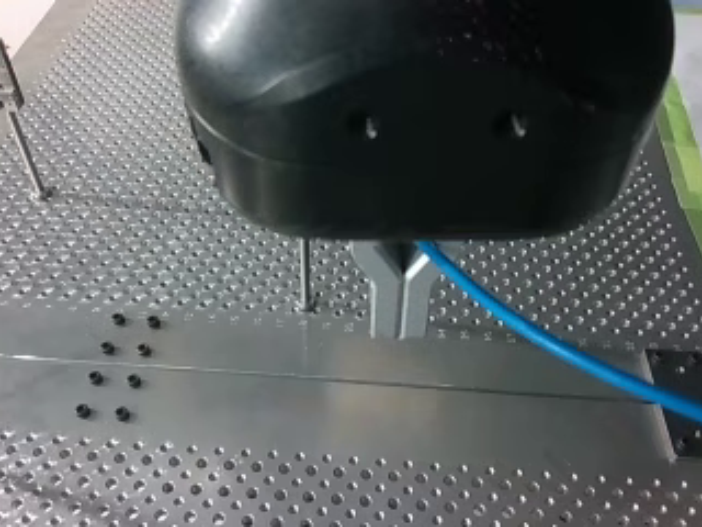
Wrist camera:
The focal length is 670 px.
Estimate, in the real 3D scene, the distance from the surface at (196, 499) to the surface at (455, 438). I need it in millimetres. Around 194 millimetres
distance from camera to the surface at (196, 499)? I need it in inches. Around 18.3 inches
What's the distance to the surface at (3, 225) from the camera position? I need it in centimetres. Around 64.7 centimetres
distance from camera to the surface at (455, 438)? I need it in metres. Around 0.504 metres
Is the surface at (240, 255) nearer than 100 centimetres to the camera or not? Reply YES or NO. YES
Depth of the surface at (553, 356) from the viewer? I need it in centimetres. Around 56.2 centimetres
